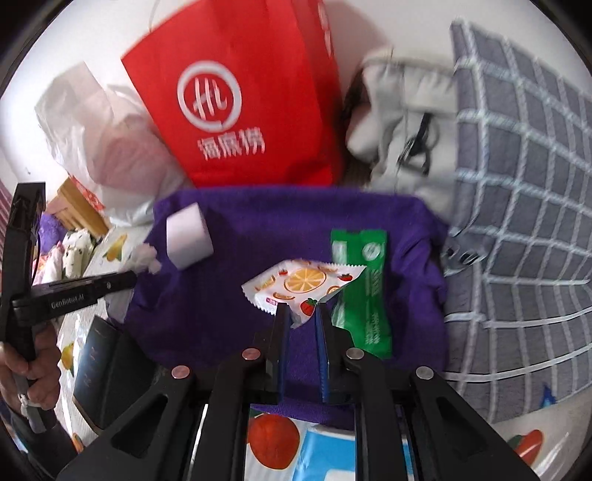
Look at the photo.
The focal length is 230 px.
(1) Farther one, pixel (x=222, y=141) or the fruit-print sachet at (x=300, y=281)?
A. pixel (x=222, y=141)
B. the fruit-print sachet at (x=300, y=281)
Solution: A
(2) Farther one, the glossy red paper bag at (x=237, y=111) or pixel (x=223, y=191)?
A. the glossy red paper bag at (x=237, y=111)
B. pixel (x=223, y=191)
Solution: B
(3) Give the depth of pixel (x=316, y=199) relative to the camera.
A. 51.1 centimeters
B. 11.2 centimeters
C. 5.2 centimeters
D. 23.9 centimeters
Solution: D
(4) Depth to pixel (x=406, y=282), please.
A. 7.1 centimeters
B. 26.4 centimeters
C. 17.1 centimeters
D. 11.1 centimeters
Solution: C
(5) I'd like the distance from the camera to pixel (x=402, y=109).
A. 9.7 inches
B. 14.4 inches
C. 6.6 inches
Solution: C
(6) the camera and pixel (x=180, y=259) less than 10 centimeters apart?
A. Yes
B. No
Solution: B
